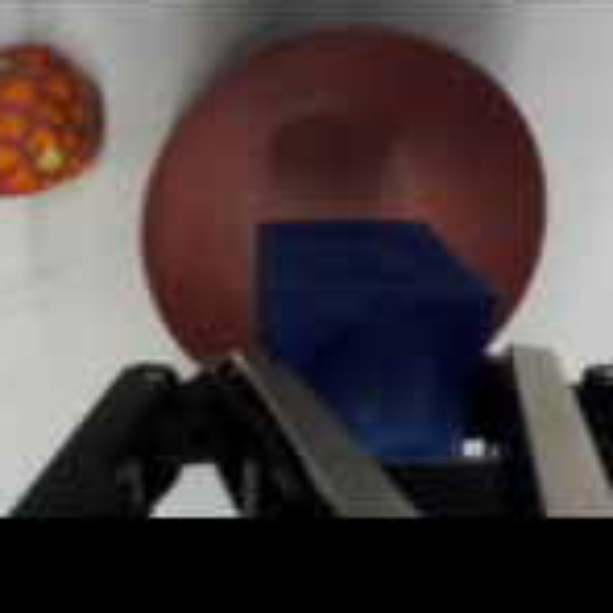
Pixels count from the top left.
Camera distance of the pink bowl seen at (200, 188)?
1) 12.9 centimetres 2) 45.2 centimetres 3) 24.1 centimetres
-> 3
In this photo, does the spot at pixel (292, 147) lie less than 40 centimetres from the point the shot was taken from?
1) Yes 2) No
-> 1
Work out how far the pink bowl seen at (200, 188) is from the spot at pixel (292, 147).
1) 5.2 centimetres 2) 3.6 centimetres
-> 1
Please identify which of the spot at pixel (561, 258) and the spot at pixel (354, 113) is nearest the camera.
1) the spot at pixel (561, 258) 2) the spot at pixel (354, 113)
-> 2
